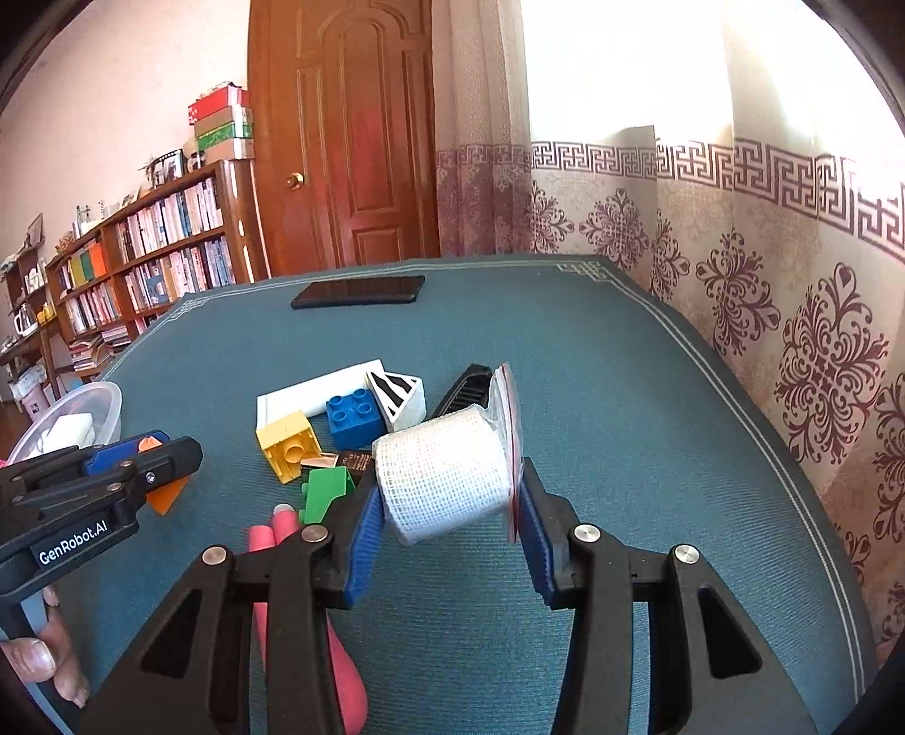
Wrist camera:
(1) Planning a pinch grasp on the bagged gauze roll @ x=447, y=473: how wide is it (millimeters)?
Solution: About 47 mm across.
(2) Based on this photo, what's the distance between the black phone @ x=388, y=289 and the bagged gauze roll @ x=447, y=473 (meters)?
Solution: About 0.35 m apart.
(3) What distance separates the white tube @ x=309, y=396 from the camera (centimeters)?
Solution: It's about 23 cm away.
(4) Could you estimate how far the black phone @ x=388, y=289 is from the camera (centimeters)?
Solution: That's 41 cm.
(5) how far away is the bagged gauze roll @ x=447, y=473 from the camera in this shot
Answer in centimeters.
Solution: I'd say 10 cm.
